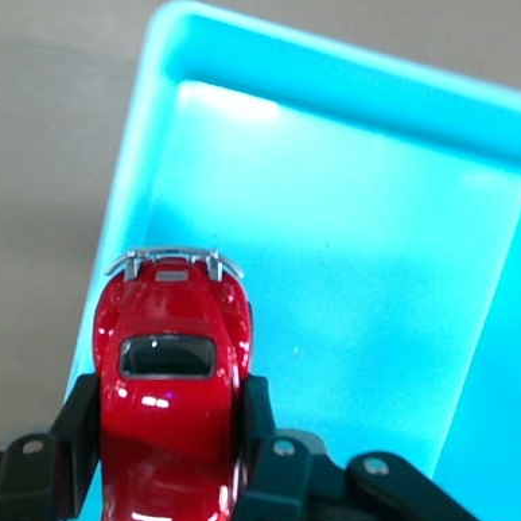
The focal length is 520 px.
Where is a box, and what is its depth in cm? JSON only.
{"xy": [426, 222], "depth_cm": 31.2}
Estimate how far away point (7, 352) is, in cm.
31.5
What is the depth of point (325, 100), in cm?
28.1
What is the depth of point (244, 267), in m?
0.313
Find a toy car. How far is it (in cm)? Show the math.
Pixel: (171, 333)
Endpoints: (101, 393), (238, 393)
Apparent size = 238 − 101 = 137 px
Actual size ≈ 3.6 cm
Distance = focal length × actual size / apparent size = 520 × 3.6 / 137 = 13.7 cm
